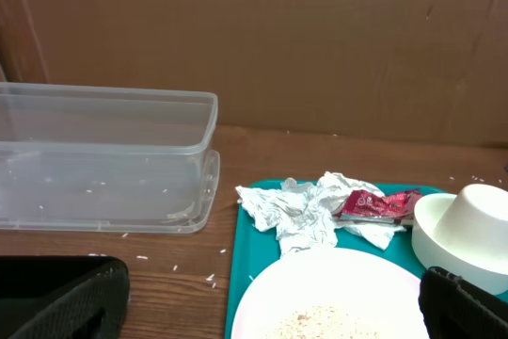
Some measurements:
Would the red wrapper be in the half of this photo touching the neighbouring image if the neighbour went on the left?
no

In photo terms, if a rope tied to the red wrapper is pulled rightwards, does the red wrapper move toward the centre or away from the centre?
away from the centre

